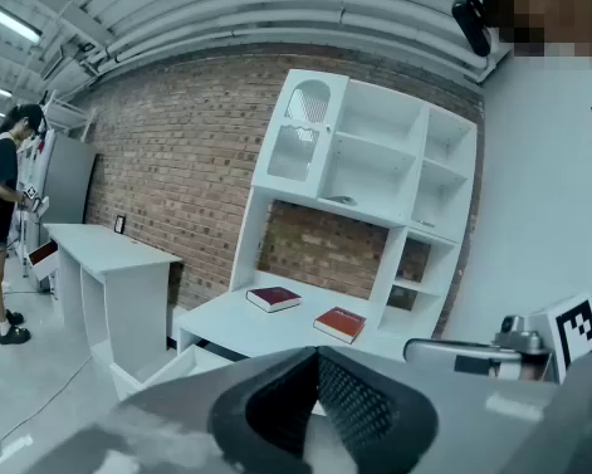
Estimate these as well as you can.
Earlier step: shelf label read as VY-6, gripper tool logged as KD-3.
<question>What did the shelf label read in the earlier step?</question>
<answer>It read VY-6.</answer>
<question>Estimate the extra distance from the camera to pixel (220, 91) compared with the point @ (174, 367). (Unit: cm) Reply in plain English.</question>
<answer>It's 72.0 cm deeper.</answer>
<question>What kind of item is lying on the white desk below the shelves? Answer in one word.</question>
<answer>Books</answer>
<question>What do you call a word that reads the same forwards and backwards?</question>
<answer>A word that reads the same both ways is called a palindrome.</answer>
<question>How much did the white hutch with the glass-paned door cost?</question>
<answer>The photo can't tell that.</answer>
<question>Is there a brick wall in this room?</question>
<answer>Yes, a brick wall runs behind the furniture.</answer>
